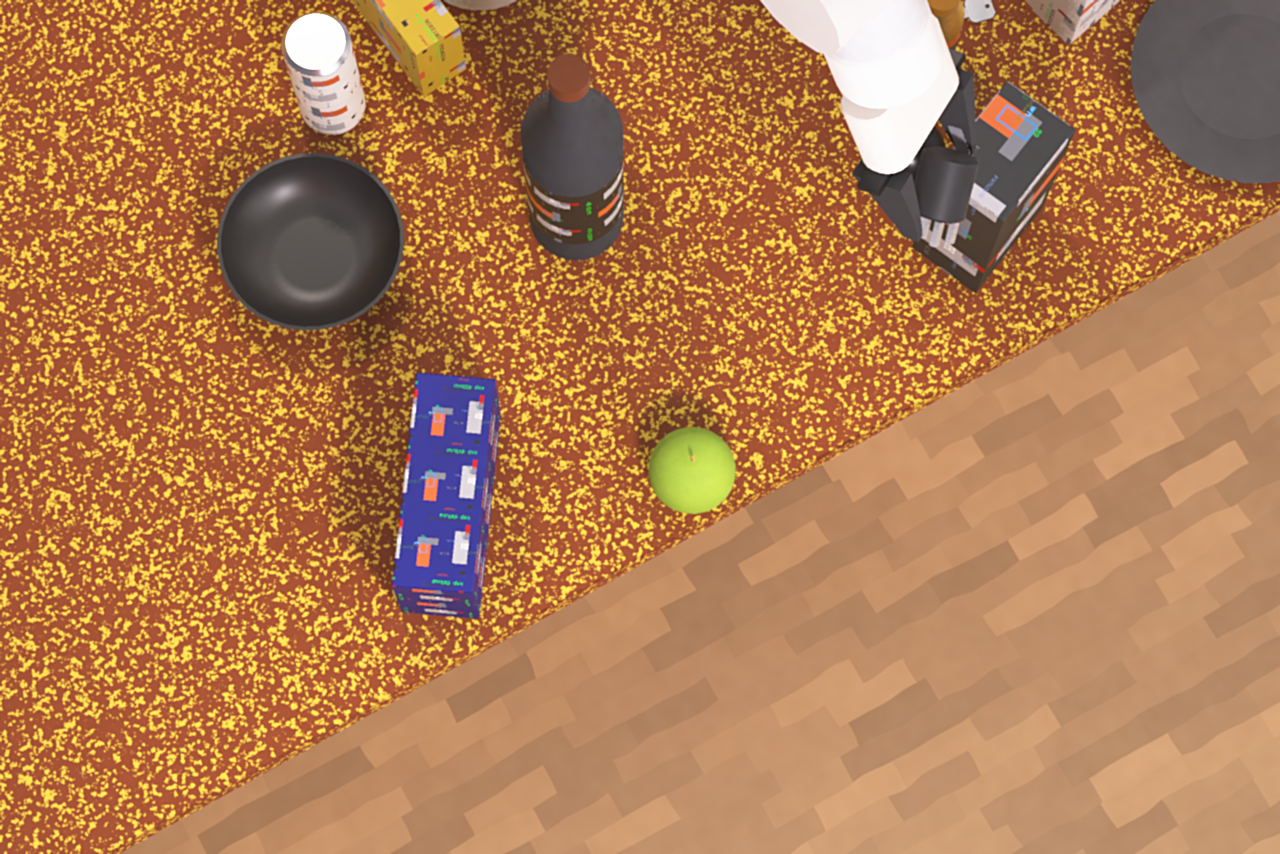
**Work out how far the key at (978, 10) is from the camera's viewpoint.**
~232 centimetres

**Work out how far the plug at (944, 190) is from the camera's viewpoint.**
~188 centimetres

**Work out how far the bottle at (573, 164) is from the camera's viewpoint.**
~207 centimetres

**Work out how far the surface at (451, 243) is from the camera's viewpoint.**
~227 centimetres

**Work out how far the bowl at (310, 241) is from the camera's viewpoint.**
~226 centimetres

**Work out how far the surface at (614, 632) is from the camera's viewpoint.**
~290 centimetres

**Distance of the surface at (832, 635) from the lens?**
~290 centimetres

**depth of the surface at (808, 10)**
~166 centimetres

